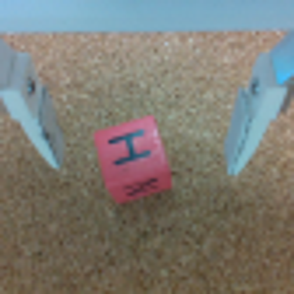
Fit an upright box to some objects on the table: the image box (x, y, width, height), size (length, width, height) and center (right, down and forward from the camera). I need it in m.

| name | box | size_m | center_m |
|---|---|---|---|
| red cube | [94, 116, 78, 87] | [0.034, 0.030, 0.049] | [-0.006, 0.011, 0.208] |

